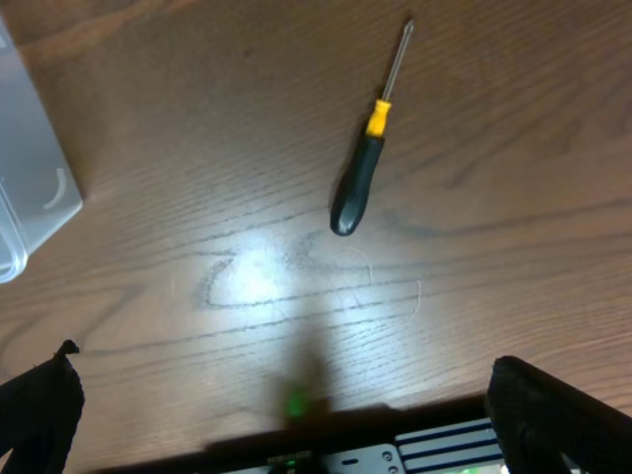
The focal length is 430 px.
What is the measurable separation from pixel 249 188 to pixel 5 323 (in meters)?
0.273

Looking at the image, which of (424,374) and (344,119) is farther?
(424,374)

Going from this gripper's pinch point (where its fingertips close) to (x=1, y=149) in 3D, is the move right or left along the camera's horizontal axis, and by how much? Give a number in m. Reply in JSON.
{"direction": "left", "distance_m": 0.184}

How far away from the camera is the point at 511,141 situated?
30.6 centimetres

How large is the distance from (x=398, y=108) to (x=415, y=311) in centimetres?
16.5

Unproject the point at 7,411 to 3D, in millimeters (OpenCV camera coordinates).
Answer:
(-53, 30, 69)

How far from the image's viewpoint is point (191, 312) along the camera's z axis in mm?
367

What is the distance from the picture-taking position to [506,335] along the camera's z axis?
0.370m

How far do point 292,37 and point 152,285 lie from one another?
0.227 metres

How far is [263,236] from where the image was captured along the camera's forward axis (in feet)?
1.104

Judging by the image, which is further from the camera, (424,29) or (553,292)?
(553,292)

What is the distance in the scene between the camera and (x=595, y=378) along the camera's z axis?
15.23 inches

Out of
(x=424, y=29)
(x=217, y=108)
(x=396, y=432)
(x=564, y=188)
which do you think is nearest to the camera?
(x=424, y=29)

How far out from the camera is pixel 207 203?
32.6 cm

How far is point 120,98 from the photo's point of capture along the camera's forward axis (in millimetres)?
295

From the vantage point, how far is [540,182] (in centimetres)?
31.7

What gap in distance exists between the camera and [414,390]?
397mm

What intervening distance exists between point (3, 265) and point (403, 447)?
13.86 inches

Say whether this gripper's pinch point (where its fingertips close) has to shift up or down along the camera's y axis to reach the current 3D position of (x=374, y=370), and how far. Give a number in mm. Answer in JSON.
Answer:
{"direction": "down", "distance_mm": 85}

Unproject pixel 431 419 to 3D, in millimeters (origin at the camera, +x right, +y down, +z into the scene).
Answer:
(107, 171, 411)

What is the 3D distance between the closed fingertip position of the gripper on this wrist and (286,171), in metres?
0.236

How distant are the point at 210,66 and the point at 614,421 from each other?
11.28 inches

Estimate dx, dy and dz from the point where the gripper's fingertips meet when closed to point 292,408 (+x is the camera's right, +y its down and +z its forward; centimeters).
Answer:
(-1.5, 13.0, 31.5)

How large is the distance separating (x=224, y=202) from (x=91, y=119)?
0.115m

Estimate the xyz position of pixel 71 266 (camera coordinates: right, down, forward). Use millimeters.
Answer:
(-210, 25, 350)

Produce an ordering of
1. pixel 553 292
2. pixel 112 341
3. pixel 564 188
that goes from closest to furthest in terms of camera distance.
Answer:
pixel 564 188 → pixel 553 292 → pixel 112 341

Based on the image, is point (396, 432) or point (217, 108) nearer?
point (217, 108)
